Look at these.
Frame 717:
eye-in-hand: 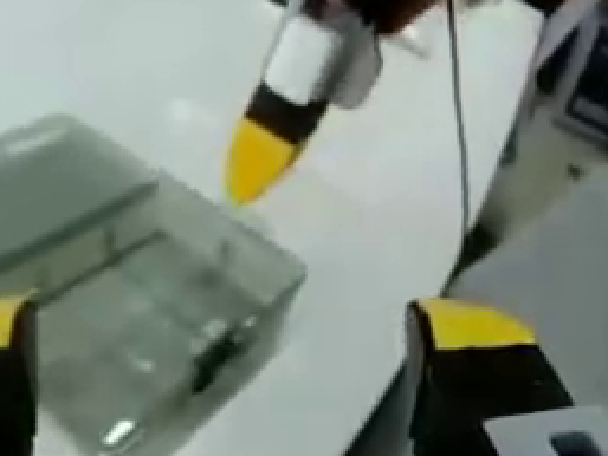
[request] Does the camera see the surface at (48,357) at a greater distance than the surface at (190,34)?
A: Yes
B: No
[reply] B
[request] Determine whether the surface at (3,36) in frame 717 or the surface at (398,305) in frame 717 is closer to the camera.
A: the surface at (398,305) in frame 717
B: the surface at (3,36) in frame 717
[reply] A
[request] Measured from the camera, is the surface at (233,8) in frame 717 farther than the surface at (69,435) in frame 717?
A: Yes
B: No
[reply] A
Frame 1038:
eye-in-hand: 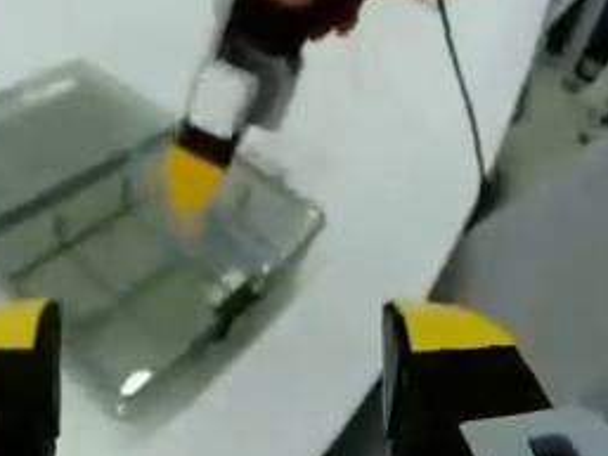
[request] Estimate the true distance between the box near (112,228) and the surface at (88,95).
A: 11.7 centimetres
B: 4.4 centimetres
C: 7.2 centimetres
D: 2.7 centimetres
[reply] A
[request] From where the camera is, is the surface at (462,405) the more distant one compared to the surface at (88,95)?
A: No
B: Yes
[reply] A
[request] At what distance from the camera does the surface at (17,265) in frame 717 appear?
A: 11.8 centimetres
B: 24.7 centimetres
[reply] B
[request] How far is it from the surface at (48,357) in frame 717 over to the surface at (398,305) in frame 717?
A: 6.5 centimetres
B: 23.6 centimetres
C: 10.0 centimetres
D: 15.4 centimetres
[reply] B
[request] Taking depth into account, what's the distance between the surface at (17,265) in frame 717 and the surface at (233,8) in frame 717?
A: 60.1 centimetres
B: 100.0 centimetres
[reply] A
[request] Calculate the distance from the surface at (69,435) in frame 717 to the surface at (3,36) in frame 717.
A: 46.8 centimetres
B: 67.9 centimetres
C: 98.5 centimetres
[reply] A
